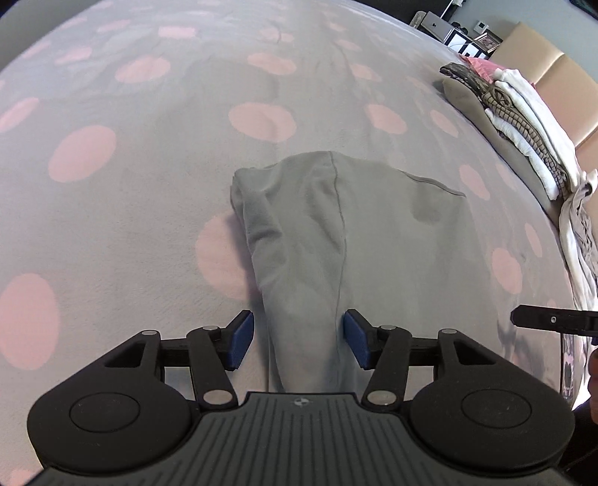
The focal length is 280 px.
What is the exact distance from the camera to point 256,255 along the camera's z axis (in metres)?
0.163

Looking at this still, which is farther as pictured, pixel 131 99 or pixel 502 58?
pixel 502 58

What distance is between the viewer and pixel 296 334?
14.7cm

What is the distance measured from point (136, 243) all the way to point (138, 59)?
0.964ft

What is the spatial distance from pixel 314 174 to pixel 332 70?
0.308m

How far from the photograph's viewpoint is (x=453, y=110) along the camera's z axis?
52.8cm

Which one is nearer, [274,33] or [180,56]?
[180,56]

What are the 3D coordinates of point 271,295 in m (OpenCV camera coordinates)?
(-0.017, 0.025, 0.154)

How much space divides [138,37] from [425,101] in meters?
0.552

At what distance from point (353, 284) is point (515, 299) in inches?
11.01

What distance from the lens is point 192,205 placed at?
201 millimetres

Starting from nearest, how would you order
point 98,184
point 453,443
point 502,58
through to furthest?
point 453,443
point 98,184
point 502,58

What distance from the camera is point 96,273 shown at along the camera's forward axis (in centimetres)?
15.6

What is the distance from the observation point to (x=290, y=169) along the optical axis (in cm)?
19.3

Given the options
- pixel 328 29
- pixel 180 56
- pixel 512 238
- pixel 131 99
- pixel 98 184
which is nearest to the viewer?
pixel 98 184

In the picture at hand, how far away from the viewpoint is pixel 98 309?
0.484 feet

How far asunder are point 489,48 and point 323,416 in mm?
2252

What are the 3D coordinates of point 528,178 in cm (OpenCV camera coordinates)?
(53.9, -17.3, 48.5)

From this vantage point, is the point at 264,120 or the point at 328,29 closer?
the point at 264,120

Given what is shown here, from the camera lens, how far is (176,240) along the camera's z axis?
0.185 m

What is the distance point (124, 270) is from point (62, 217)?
7.9 centimetres

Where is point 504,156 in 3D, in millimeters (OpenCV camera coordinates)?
(479, -224, 505)

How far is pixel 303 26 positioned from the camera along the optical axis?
483 mm
